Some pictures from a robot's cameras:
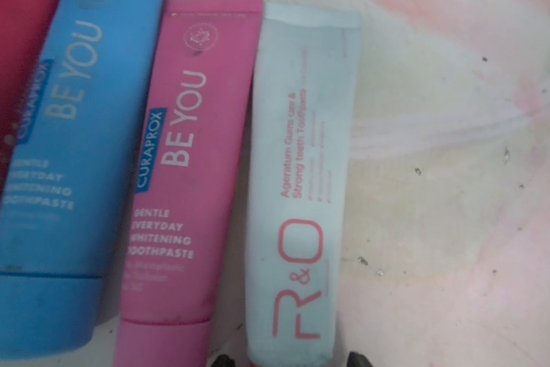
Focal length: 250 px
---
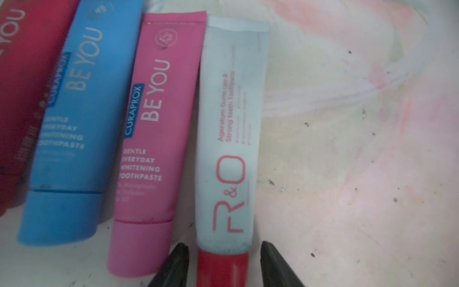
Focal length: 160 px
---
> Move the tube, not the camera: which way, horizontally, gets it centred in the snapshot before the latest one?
right
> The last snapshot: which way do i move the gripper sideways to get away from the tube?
right
